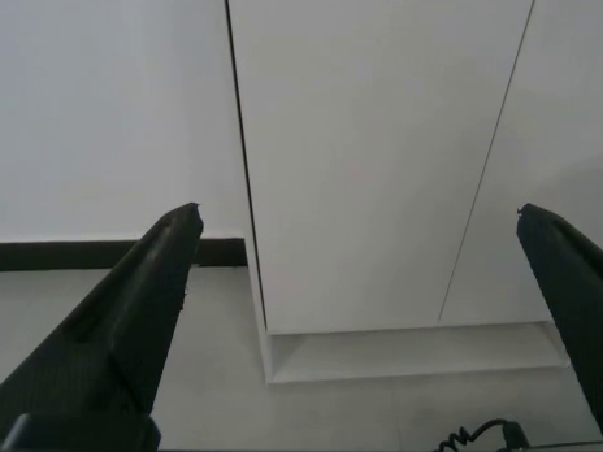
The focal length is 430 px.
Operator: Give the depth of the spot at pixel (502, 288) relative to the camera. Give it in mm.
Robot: Close to 425 mm.
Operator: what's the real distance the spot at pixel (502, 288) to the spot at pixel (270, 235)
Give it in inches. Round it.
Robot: Approximately 10 in.
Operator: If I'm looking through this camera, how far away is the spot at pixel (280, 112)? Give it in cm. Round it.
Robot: Roughly 28 cm.
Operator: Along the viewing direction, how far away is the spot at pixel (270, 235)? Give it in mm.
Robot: It's roughly 353 mm from the lens.
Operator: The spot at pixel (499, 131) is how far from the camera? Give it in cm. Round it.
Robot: Roughly 30 cm from the viewpoint.
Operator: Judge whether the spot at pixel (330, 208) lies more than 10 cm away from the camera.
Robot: yes
